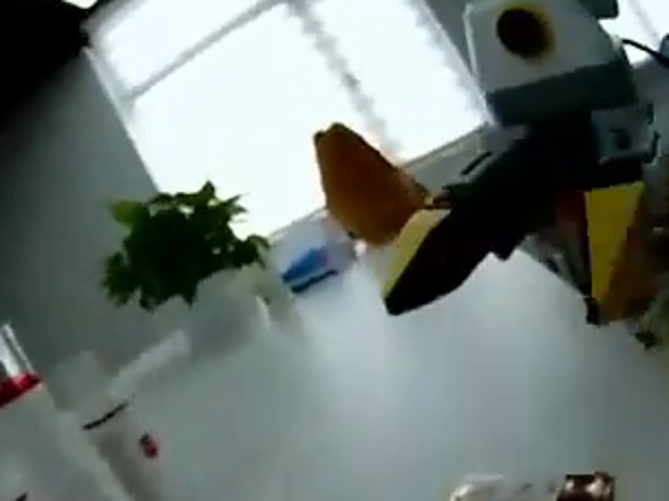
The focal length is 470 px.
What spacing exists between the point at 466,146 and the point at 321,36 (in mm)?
927

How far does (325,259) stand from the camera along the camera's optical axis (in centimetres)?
107.7

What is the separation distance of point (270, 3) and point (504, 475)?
2608mm

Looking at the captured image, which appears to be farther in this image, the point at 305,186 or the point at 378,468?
the point at 305,186

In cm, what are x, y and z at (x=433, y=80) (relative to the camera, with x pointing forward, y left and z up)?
(229.1, -54.2, 87.8)

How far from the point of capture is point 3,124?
2506 mm

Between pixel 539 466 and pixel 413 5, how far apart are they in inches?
98.89

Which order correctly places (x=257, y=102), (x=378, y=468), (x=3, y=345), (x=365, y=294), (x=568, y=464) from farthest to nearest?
1. (x=257, y=102)
2. (x=365, y=294)
3. (x=3, y=345)
4. (x=378, y=468)
5. (x=568, y=464)

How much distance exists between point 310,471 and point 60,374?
0.531 ft

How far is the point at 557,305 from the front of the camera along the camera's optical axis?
1.002ft

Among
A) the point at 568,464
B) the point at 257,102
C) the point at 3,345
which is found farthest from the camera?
the point at 257,102

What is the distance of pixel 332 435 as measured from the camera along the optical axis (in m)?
0.282

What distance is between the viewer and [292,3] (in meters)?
2.298

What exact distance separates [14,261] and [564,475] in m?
3.290

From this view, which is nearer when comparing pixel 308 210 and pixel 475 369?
pixel 475 369

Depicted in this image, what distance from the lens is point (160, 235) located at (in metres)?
0.940

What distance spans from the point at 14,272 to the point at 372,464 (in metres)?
3.200

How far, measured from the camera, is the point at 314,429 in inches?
11.86

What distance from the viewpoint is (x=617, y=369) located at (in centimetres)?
19.6

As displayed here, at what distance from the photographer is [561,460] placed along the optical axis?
0.159 metres

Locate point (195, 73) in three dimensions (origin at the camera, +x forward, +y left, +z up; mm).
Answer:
(2415, 719, 1008)

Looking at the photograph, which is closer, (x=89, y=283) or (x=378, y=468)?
(x=378, y=468)

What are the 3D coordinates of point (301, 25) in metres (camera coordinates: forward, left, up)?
(2.314, 0.116, 1.209)
